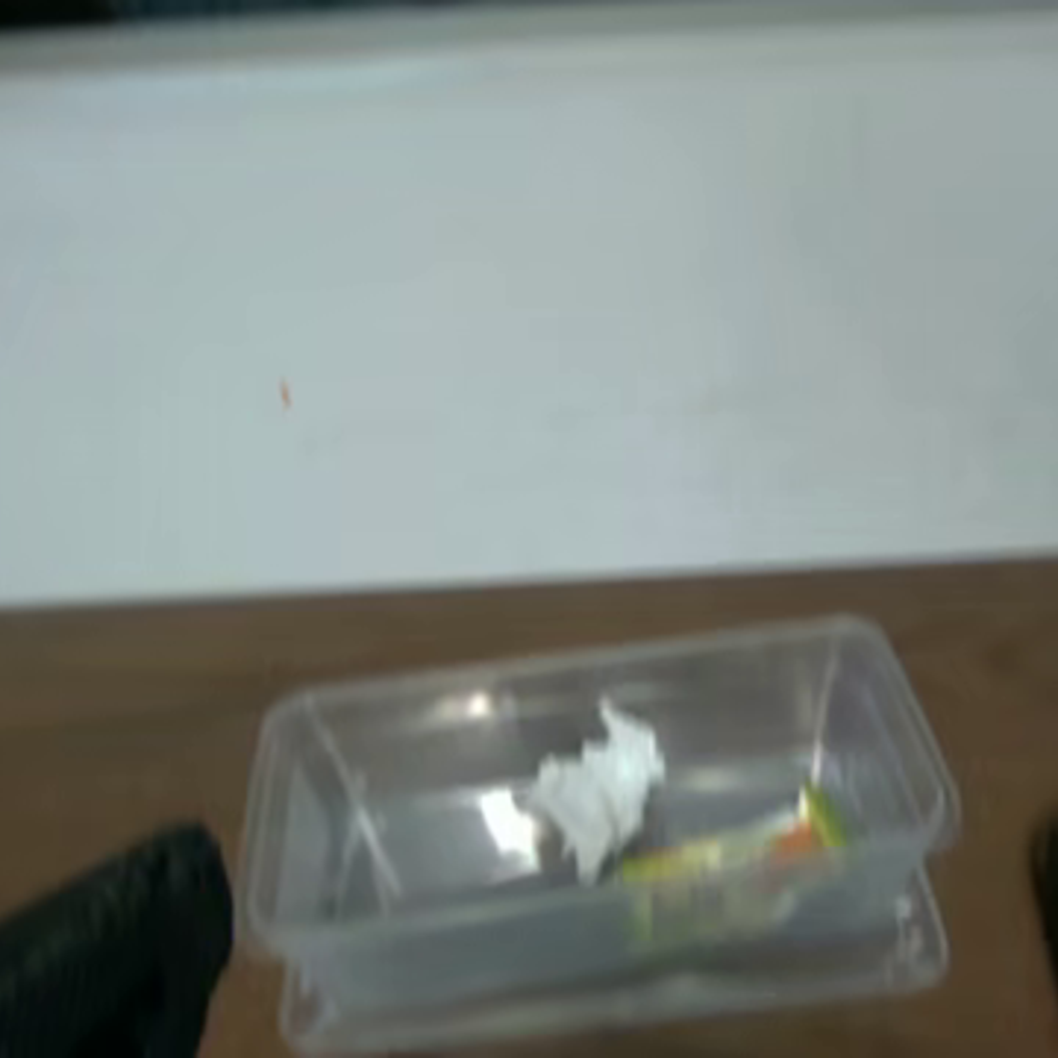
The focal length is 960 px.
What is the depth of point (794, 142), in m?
0.527
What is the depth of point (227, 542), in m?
0.694
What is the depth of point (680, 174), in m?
0.537
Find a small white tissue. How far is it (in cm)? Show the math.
Location: (595, 789)
Opposite edges: (562, 829), (649, 730)
Apparent size = sqrt((649 - 562)**2 + (829 - 730)**2) = 132 px
True size ~ 7.0 cm
Distance from the camera = focal length * true size / apparent size = 960 * 7.0 / 132 = 50.9 cm
